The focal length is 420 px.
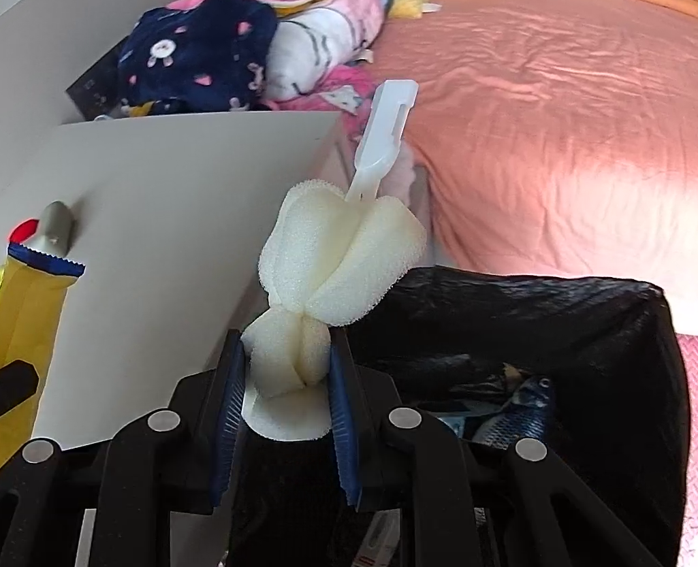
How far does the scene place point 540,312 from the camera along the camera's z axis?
32.5 centimetres

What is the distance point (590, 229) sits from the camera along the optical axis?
0.678m

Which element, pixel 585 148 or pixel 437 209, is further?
pixel 437 209

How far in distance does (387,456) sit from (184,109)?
1.932 feet

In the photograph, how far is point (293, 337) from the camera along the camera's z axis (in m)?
0.114

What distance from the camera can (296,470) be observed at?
33.5 centimetres

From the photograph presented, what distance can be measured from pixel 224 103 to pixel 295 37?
0.228 meters

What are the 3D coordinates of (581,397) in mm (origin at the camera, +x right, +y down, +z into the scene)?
(241, 122, 371)

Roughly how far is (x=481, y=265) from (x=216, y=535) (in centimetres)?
74.1

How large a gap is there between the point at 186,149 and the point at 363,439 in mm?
367

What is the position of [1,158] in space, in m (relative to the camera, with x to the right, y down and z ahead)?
(-0.500, -0.170, 0.429)

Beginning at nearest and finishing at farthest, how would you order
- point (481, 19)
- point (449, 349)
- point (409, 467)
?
point (409, 467) < point (449, 349) < point (481, 19)

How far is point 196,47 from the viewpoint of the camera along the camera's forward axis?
47.9cm

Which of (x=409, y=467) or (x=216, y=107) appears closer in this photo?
(x=409, y=467)

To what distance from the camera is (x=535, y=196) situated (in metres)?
0.680

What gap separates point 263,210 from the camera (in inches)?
11.83

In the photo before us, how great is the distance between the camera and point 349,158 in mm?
383
